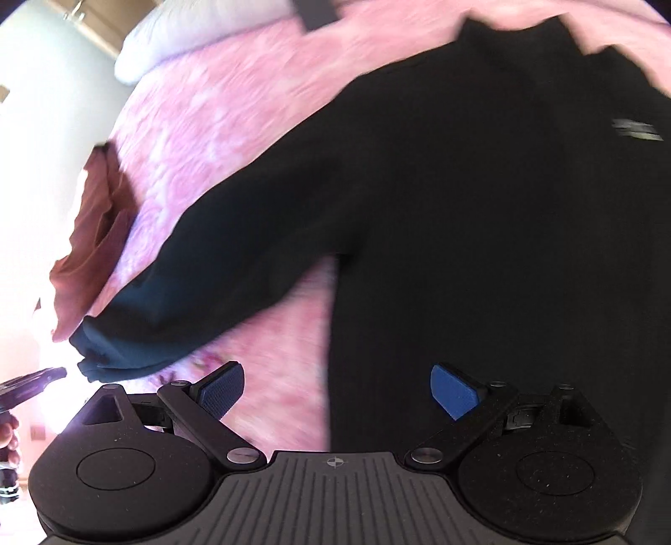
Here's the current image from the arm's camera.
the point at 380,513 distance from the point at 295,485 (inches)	0.6
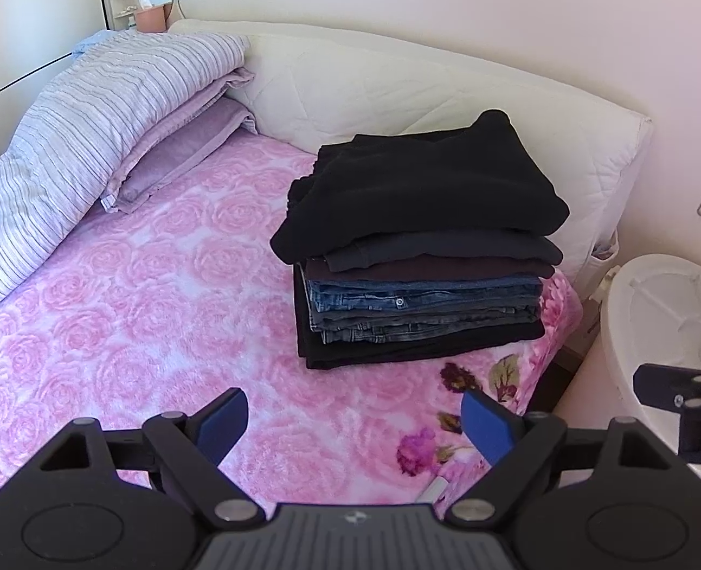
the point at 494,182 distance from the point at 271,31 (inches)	29.1
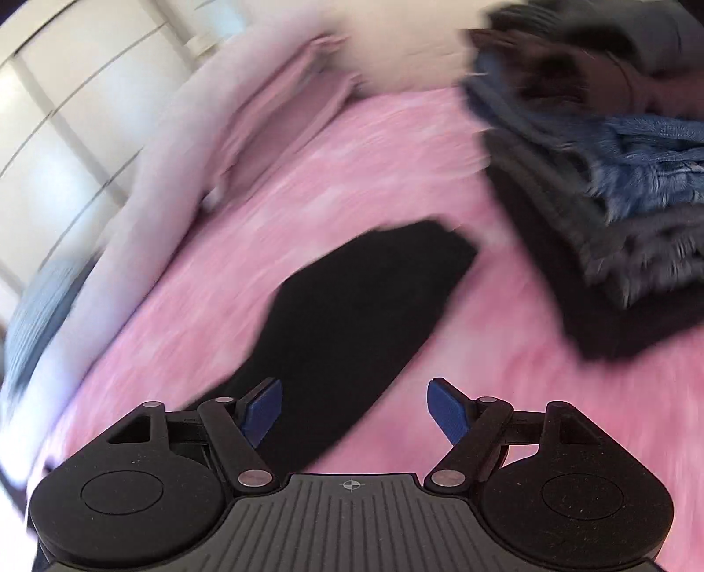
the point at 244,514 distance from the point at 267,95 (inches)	27.3
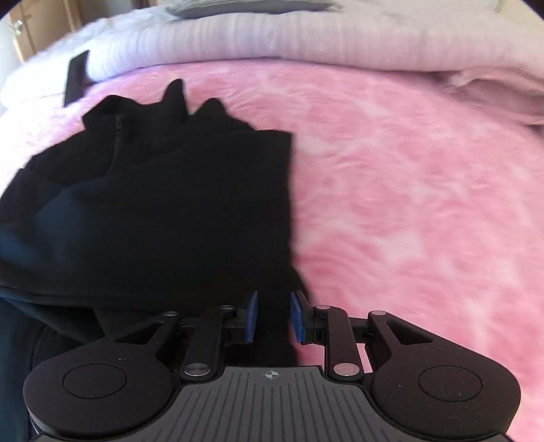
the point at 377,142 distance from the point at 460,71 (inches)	14.0
